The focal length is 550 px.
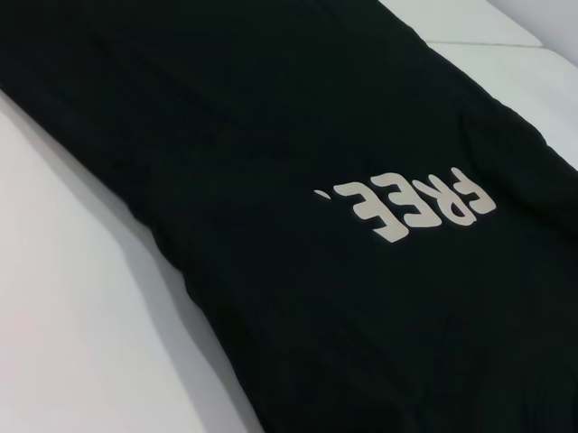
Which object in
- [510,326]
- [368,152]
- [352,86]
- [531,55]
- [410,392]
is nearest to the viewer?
[410,392]

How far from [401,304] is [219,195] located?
0.120 meters

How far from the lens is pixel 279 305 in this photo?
0.886 feet

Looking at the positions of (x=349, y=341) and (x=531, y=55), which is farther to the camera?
(x=531, y=55)

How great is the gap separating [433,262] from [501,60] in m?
0.516

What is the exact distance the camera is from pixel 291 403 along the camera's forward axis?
0.240 metres

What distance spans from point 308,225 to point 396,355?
0.091 meters

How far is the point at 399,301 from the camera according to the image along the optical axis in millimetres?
311

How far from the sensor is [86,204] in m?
0.284

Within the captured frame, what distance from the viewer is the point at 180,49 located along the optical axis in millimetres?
422

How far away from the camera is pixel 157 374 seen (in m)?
0.235

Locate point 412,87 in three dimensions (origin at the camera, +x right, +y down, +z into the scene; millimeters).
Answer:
(129, -133, 552)

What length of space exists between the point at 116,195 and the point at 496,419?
22.8 centimetres

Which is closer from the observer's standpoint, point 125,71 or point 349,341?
point 349,341

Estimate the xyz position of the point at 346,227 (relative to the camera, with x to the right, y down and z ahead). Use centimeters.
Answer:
(3.9, 0.5, 34.1)

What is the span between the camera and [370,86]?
1.690ft

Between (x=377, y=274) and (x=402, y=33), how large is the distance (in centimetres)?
43.1

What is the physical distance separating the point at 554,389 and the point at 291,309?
0.163 m

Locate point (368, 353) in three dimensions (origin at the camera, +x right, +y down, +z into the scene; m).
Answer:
(0.042, 0.066, 0.272)

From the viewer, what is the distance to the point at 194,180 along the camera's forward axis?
12.40 inches

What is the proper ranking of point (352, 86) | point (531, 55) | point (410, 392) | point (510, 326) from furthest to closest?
point (531, 55), point (352, 86), point (510, 326), point (410, 392)

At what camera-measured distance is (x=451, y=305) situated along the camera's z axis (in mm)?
328

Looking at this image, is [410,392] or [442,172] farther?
[442,172]
